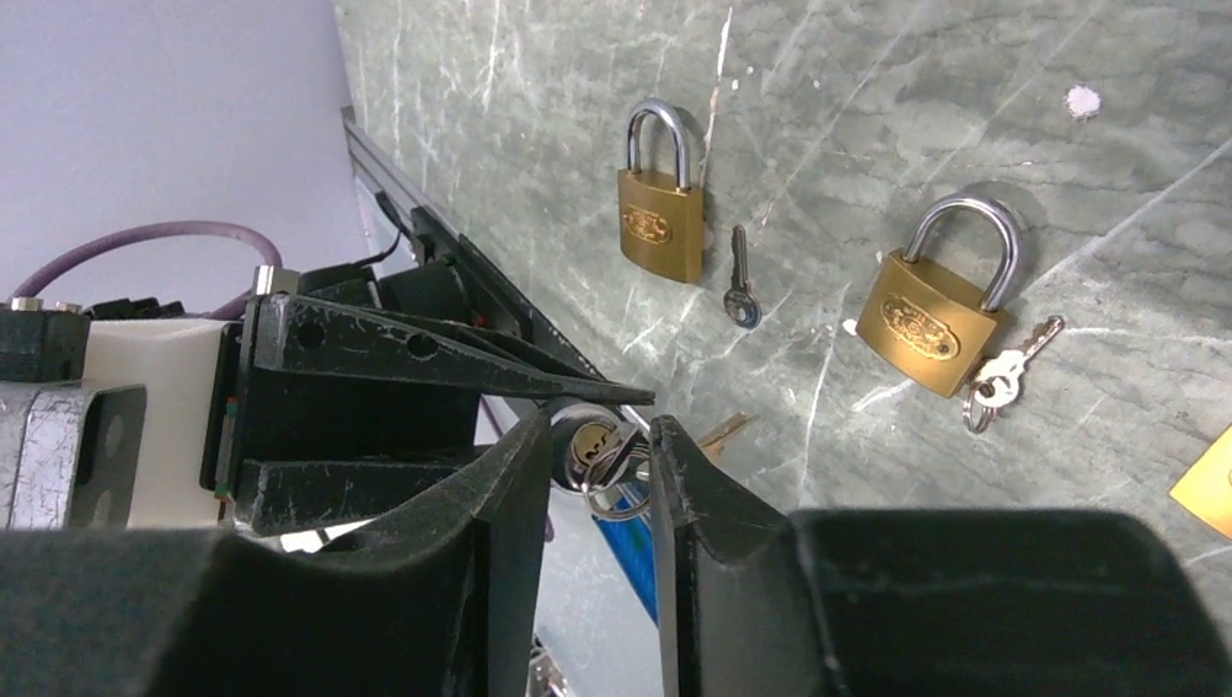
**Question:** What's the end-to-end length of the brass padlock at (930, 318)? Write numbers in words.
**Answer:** Six centimetres.

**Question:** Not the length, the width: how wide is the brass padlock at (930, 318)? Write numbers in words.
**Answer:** Four centimetres.

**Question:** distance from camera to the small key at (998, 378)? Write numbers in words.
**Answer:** Eighteen centimetres.

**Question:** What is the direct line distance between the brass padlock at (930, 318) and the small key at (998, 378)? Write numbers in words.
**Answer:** Three centimetres.

